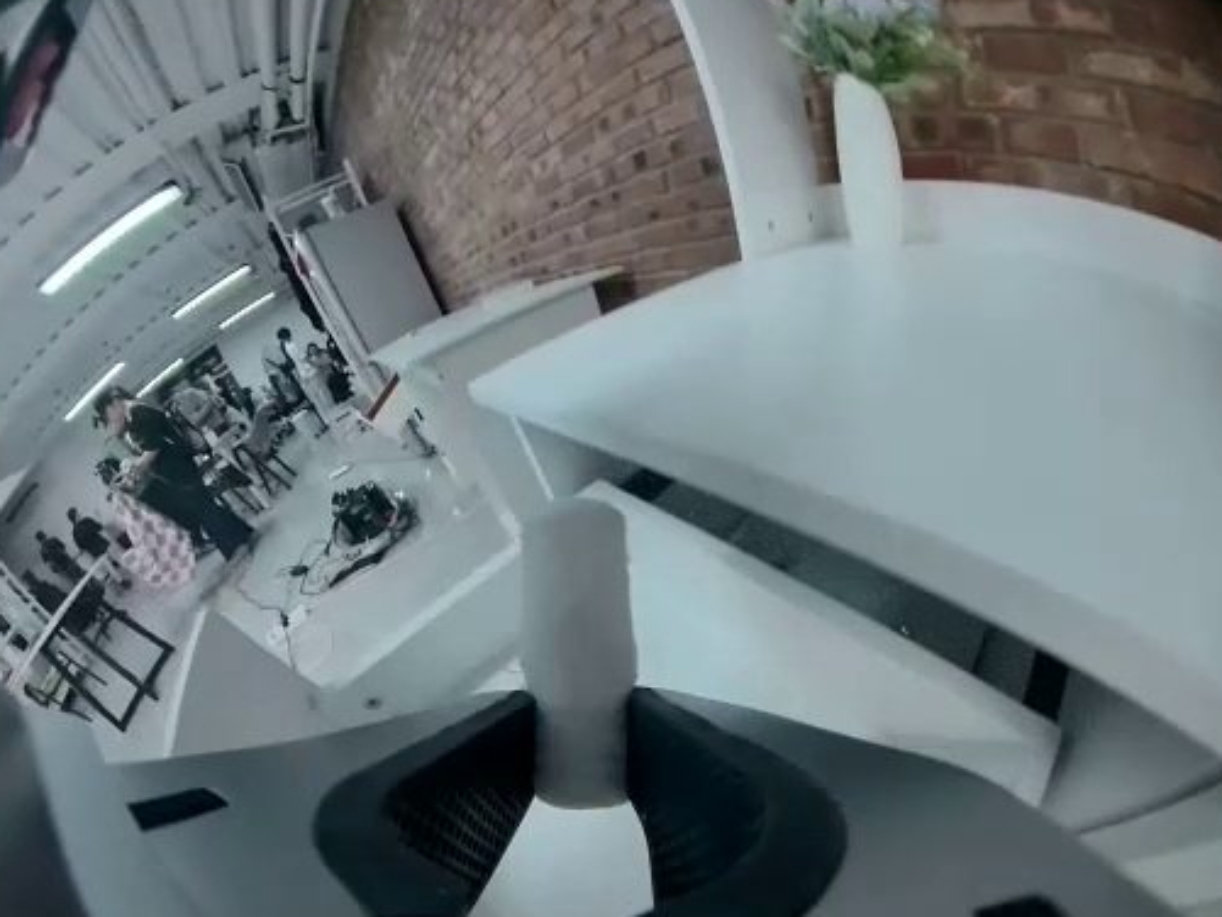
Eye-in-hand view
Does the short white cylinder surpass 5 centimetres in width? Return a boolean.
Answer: false
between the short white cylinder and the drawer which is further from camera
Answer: the drawer
